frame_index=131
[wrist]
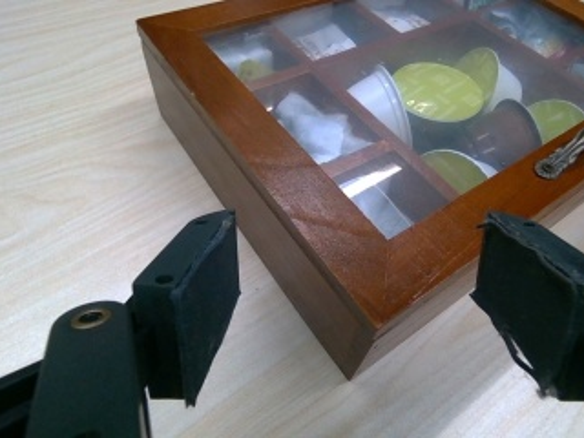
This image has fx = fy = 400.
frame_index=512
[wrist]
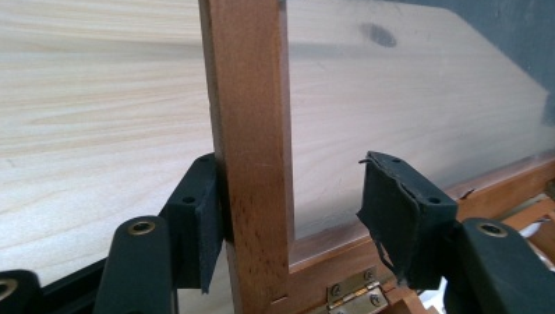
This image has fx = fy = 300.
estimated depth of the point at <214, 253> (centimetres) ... 7.9
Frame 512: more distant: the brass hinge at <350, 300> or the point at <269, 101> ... brass hinge at <350, 300>
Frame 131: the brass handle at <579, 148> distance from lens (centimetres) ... 16.1
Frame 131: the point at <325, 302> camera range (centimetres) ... 14.3
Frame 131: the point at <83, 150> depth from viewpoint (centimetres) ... 23.5
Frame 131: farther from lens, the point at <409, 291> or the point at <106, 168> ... point at <106, 168>
